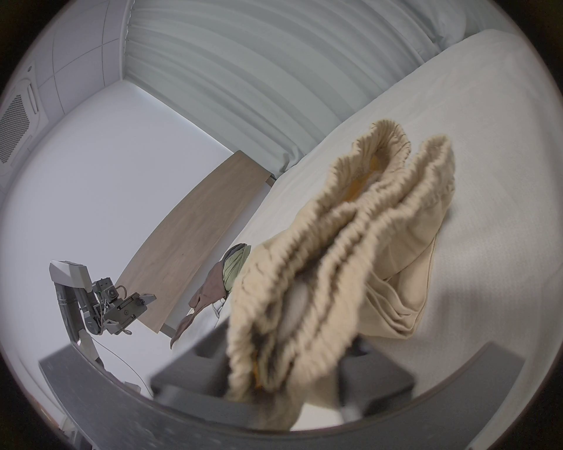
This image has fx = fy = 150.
[request] Let me know the depth of the spot at pixel x=189, y=280.
A: 446 millimetres
B: 825 millimetres
C: 241 millimetres
[reply] B: 825 millimetres
[request] Distance from camera: which is greater, the spot at pixel x=266, y=171 or the spot at pixel x=254, y=105?
A: the spot at pixel x=266, y=171
B: the spot at pixel x=254, y=105
[reply] A: the spot at pixel x=266, y=171
[request] What's the depth to the spot at pixel x=225, y=108?
A: 469 millimetres
B: 222 millimetres
C: 990 millimetres
[reply] C: 990 millimetres
